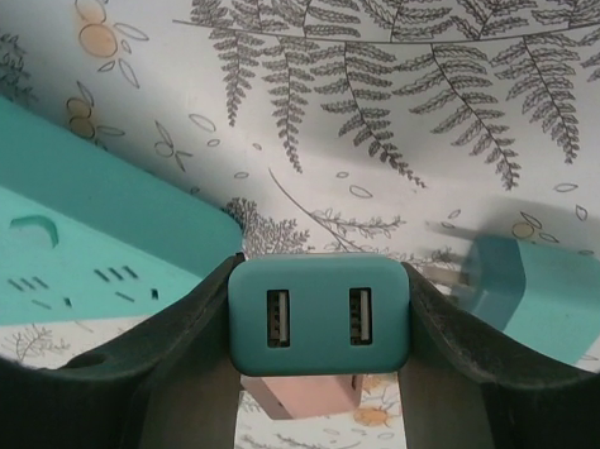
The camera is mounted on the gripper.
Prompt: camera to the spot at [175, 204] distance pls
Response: Estimated at 17.8 cm.

